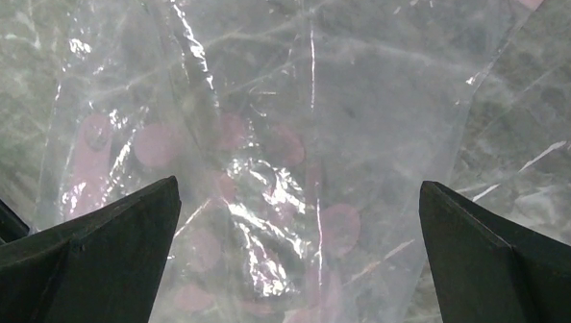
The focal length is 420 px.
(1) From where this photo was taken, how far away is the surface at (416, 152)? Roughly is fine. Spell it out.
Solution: Twenty-three centimetres.
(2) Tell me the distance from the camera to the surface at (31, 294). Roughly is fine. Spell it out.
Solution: Eight centimetres.
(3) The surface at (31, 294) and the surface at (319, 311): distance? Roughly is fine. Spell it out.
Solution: Twenty-four centimetres.
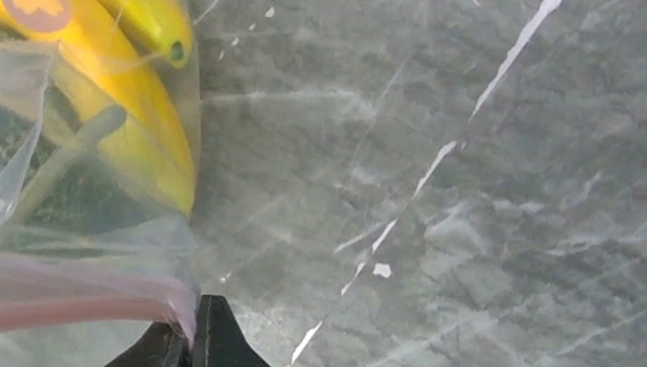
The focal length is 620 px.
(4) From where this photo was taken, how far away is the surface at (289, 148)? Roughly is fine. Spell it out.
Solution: Twenty-nine centimetres.
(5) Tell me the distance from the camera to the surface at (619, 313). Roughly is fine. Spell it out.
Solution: Twenty-six centimetres.
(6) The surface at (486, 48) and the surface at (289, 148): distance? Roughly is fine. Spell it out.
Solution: Nine centimetres.
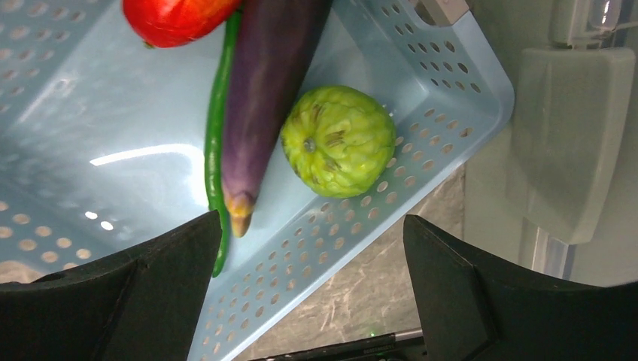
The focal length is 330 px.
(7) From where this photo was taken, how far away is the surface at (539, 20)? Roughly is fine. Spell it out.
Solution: Sixteen centimetres.
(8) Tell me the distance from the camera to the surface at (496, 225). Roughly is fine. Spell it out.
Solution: Twenty-four centimetres.
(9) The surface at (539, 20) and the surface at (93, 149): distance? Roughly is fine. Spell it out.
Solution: Twenty-eight centimetres.
